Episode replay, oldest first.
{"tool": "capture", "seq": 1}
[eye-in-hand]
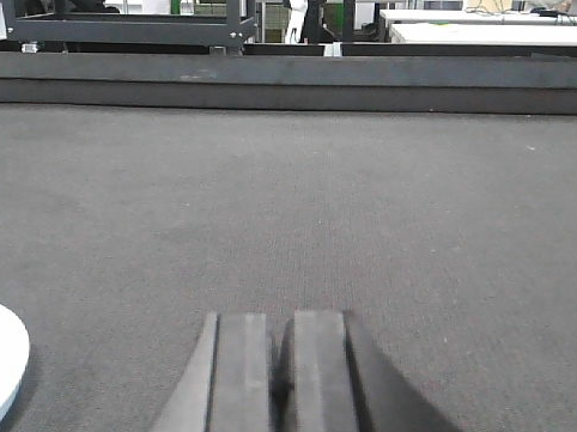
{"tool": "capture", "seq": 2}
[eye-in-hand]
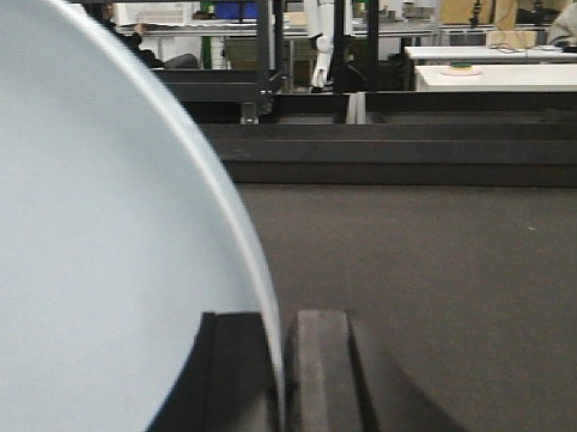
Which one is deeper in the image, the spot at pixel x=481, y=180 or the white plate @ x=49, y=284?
spot at pixel x=481, y=180
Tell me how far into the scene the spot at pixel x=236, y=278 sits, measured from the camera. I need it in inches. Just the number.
5.1
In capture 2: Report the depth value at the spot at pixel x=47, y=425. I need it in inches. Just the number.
5.5
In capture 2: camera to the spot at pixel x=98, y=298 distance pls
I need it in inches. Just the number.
5.4
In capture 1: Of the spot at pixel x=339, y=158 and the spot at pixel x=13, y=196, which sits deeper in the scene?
spot at pixel x=339, y=158
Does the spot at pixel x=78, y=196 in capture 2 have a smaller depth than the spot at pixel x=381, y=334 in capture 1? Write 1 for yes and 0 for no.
1
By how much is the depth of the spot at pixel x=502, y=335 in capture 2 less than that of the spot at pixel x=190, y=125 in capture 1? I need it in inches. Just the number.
8.2
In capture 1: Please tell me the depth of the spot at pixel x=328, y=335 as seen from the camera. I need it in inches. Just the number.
4.1
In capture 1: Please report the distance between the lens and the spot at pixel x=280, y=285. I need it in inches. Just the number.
18.0
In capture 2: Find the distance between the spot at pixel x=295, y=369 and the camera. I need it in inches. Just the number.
3.6
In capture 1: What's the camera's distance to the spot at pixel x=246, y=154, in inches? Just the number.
28.7
